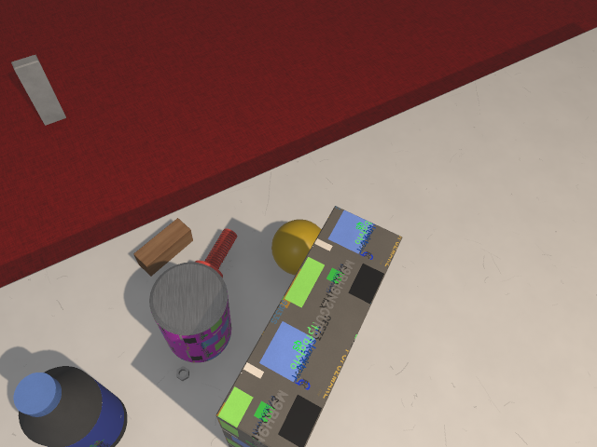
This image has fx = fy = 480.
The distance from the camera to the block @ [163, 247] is 56.1 cm.
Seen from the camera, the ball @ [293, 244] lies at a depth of 54.1 cm.
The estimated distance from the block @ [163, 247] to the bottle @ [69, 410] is 22.6 cm.
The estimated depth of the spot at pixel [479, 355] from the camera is 56.1 cm.
